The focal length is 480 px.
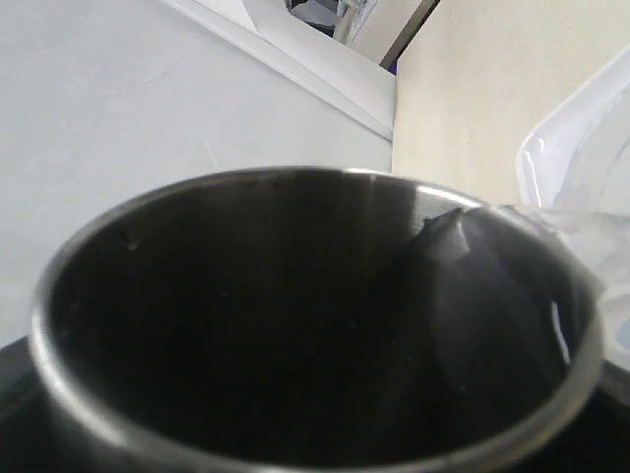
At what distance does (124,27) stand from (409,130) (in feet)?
1.394

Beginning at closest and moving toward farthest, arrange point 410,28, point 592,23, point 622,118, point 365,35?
point 622,118 < point 592,23 < point 410,28 < point 365,35

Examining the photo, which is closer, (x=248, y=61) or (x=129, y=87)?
(x=129, y=87)

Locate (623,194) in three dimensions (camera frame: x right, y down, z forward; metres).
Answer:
(0.202, -0.013, 0.318)

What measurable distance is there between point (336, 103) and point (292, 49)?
0.353 ft

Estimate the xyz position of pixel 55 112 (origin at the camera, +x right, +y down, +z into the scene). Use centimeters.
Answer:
(-28.2, -11.1, 53.6)

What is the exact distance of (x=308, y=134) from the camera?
709mm

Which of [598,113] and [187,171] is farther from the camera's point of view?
[187,171]

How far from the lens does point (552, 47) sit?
18.38 inches

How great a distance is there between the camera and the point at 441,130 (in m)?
0.624

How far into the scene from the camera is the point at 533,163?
1.351ft

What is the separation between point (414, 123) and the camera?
0.721m

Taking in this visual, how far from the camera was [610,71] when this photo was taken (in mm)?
367

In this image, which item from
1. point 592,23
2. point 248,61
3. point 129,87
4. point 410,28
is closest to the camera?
point 592,23

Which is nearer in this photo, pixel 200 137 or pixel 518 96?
pixel 518 96

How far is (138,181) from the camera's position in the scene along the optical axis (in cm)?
53.3

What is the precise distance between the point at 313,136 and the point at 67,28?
345mm

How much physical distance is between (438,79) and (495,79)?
16.4 cm

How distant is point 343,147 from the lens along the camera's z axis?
0.728 metres

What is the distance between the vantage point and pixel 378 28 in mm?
1221

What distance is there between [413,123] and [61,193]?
0.481 m

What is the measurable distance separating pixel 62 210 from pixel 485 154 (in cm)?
42.7

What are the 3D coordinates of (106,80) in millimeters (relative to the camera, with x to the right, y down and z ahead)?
(-252, -163, 595)
